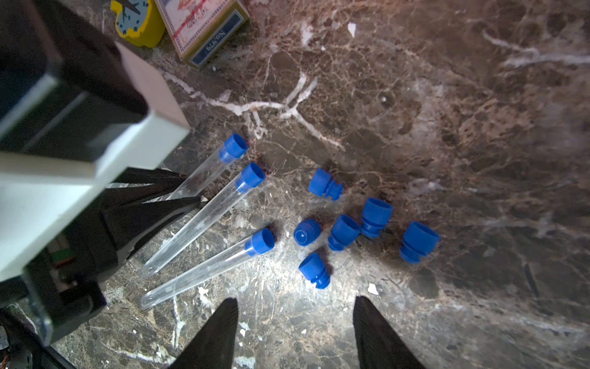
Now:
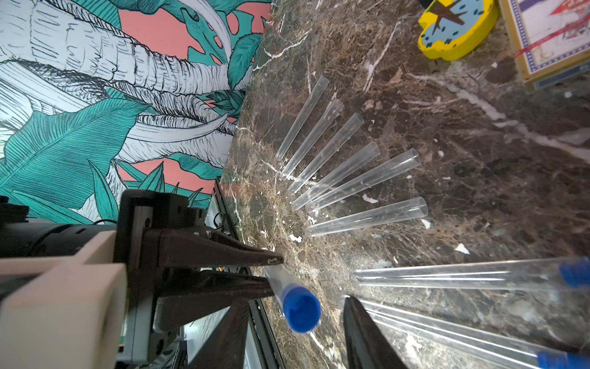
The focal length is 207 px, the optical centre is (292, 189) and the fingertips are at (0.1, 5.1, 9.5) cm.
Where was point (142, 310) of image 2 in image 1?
out of view
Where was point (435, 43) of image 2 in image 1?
[128, 31]
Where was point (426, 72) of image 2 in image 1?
[140, 58]
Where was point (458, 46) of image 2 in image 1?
[143, 34]
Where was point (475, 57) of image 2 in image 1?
[165, 43]
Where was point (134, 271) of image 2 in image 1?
out of view
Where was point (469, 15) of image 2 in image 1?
[141, 6]
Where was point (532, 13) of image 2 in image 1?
[170, 7]
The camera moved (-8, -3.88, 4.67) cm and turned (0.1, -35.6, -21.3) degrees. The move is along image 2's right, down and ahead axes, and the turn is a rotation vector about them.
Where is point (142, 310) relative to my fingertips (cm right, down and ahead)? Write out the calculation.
Same point in image 1: out of view, so can't triangulate
Depth ≈ 11.9 cm
Right of the camera ≈ -8.7 cm
Down from the camera ≈ 6.5 cm
Offset = (right, down, depth) - fingertips = (-8.7, 6.5, 11.9) - (0.1, 5.1, 9.5) = (-8.8, 1.4, 2.4) cm
Would closing now pinch that exact spot? no
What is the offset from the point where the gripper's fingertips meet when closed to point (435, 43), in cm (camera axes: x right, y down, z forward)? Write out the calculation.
Same point in image 1: (128, 31)
Lens distortion: small
Corrected for the turn = (128, 31) rotated by (-0.1, 35.6, 21.3) degrees = (333, 37)
Disparity in x = 333 - 435 = -102 px
Pixels from centre = 333 - 292 = 41 px
Depth = (focal length * move right - pixels from centre * move ahead) / disparity = (207 * (-8) - 41 * 4.67) / (-102) = (-1656 - 191.47) / (-102) = -1847.47 / (-102) = 18.1 cm
Right of the camera ≈ 12.6 cm
Down from the camera ≈ -11.9 cm
Offset = (right, down, depth) - fingertips = (12.6, -11.9, 18.1) - (0.1, 5.1, 9.5) = (12.5, -17.0, 8.6) cm
Would closing now pinch that exact spot? no
